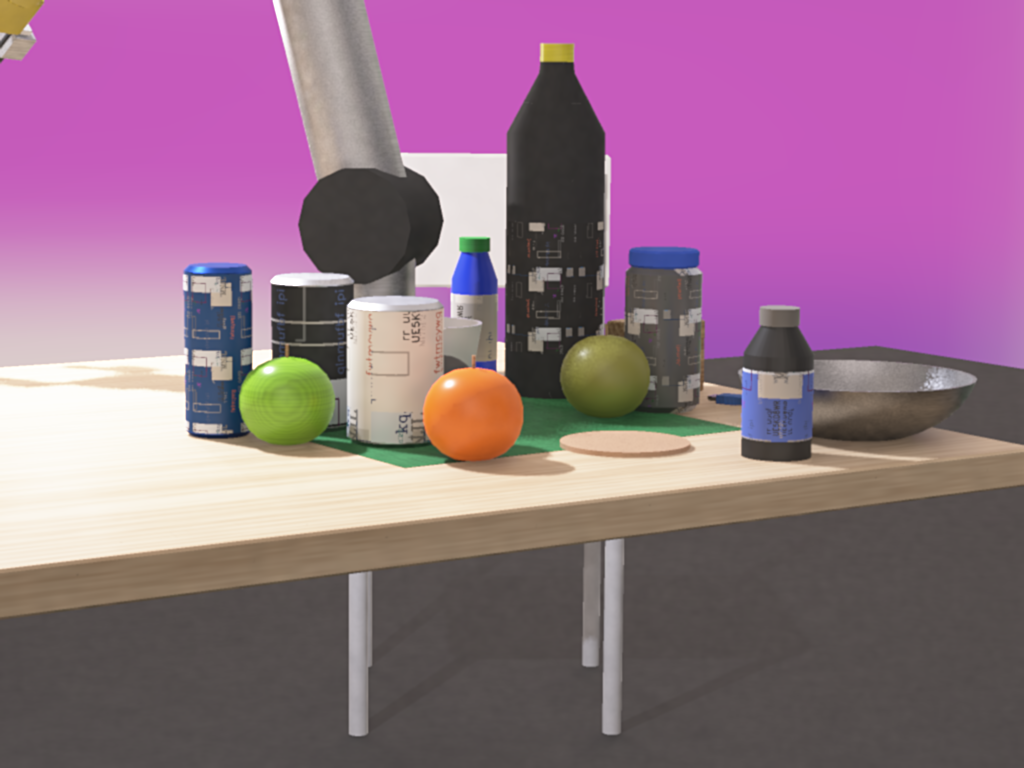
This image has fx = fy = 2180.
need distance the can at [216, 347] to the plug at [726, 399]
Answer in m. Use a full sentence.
Going straight from the can at [216, 347] to the plug at [726, 399] covers 0.47 m.
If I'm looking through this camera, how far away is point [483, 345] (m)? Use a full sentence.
From the lens, point [483, 345] is about 2.06 m away.
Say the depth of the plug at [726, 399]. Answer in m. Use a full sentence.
The camera is separated from the plug at [726, 399] by 1.90 m.
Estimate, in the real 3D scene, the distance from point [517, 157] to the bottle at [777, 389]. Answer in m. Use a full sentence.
A string stretched from point [517, 157] to the bottle at [777, 389] would measure 0.41 m.
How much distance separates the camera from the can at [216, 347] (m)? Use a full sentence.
The range from the camera to the can at [216, 347] is 1.68 m.
